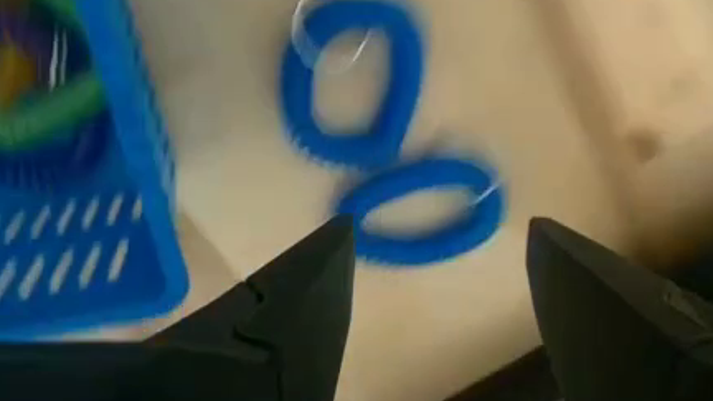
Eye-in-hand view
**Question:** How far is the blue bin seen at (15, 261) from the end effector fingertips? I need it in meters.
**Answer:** Something like 0.119 meters.

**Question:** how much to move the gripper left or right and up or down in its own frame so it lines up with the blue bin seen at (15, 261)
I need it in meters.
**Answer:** It's 0.114 meters to the left and 0.023 meters down.

